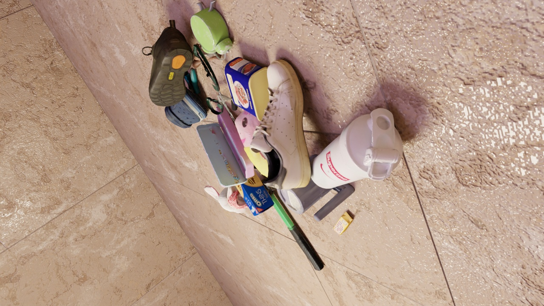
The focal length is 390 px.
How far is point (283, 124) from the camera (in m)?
0.675
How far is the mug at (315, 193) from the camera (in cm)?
80.0
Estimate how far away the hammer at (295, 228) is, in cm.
113.4
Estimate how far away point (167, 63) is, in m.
0.921
